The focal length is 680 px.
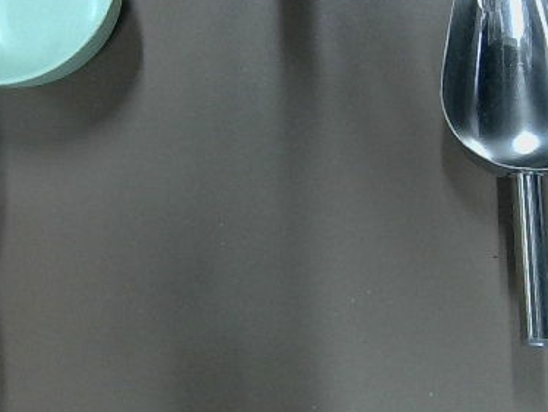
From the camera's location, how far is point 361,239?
1.378 ft

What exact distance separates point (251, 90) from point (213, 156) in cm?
4.9

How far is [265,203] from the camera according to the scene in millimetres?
431

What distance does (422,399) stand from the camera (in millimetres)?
404

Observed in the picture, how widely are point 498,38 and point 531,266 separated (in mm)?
141

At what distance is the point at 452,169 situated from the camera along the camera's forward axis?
417 millimetres

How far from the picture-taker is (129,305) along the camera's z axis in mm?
437

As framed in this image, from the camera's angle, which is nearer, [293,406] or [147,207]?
[293,406]

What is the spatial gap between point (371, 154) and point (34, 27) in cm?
23.8

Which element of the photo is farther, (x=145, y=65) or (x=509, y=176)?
(x=145, y=65)

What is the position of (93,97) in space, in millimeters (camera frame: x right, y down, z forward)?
(-118, -71, 456)

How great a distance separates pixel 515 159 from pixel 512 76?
0.179 ft

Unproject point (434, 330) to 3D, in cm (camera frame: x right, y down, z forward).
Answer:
(9.7, 7.6, 40.8)

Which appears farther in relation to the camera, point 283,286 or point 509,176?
point 283,286

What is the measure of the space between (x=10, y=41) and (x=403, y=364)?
327 mm

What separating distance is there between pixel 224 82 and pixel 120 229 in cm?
11.4

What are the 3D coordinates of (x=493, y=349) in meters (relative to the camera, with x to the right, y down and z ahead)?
(0.131, 0.087, 0.401)

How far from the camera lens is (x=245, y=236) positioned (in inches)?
16.96

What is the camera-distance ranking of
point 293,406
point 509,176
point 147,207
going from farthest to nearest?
1. point 147,207
2. point 293,406
3. point 509,176

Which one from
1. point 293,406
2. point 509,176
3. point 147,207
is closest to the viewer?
point 509,176

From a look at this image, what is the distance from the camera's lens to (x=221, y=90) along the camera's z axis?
0.444 m

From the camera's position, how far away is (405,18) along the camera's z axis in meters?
0.432

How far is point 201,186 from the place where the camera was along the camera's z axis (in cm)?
43.9
